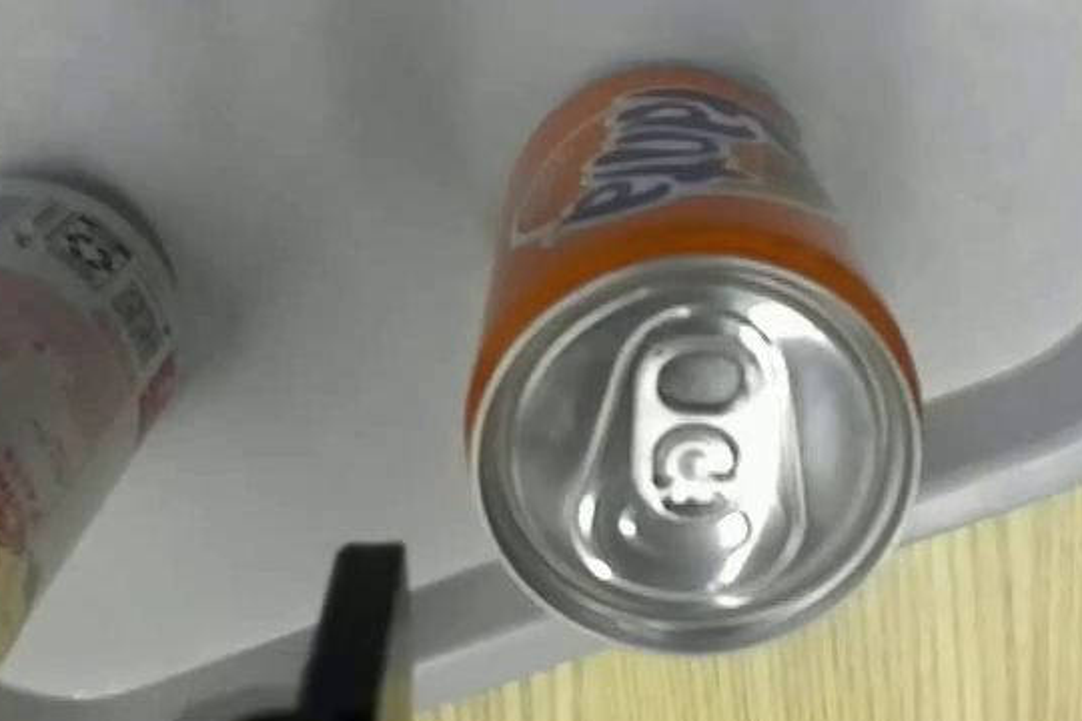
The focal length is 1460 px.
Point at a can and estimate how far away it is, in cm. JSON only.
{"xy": [698, 403], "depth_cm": 17.0}
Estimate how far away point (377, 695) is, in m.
0.125
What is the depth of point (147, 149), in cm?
26.8
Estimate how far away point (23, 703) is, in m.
0.320
